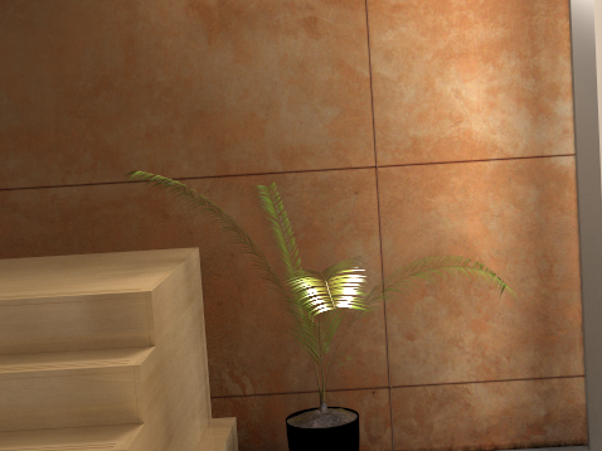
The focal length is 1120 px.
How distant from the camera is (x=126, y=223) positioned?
4617 mm

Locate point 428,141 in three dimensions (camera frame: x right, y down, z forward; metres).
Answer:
(0.52, -0.34, 4.50)

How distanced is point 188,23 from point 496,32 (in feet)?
4.07

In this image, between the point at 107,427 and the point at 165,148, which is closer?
the point at 107,427

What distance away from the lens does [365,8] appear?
445 cm

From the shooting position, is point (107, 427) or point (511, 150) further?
point (511, 150)

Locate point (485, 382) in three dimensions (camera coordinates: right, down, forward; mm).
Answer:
(765, 649, 4607)

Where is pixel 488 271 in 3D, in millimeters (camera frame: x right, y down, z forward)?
(767, 188, 4549)

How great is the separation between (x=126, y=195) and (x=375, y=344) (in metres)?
1.19

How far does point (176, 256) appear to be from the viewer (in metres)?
4.39

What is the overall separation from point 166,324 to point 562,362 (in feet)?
5.63

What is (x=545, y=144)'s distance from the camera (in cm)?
447

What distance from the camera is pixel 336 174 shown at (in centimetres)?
454

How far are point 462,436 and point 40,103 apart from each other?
2.21m

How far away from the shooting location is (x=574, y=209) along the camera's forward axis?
4.50 metres

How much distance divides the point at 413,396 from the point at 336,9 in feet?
5.30

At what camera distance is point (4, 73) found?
4576mm

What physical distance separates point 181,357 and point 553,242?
1577mm

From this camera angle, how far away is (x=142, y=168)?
4.59 metres

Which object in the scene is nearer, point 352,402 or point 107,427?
point 107,427

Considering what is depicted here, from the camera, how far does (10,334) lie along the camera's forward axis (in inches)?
144
